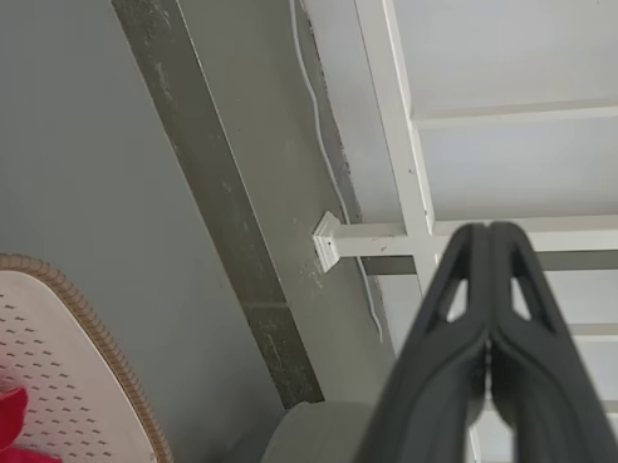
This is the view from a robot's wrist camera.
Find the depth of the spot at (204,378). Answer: approximately 82.8 cm
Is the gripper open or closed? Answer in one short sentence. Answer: The gripper looks closed.
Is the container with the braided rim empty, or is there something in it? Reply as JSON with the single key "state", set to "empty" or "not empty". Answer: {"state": "not empty"}
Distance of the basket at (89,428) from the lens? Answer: approximately 54.5 cm
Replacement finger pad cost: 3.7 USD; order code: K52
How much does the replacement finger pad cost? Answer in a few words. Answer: 3.7 USD
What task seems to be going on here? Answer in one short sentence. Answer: It may be putting something into the basket or taking something out, but the photo doesn't make it certain.
